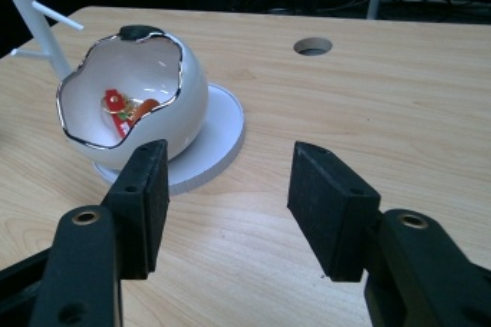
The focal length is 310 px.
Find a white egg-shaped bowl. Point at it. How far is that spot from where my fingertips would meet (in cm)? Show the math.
Where the fingertips would meet: at (229, 172), depth ≈ 11.2 cm
White egg-shaped bowl: at (141, 62), depth ≈ 31.6 cm
Ahead = object depth - fingertip depth = 31.6 - 11.2 = 20.4 cm
Right of the fingertips ≈ -7.3 cm
Down from the fingertips ≈ -10.0 cm
Straight-line distance = √(ahead² + right² + down²) = √(20.4² + (-7.3)² + (-10.0)²) = 23.9 cm
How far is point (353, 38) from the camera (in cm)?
41.1
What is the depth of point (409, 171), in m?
0.258
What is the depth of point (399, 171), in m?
0.260
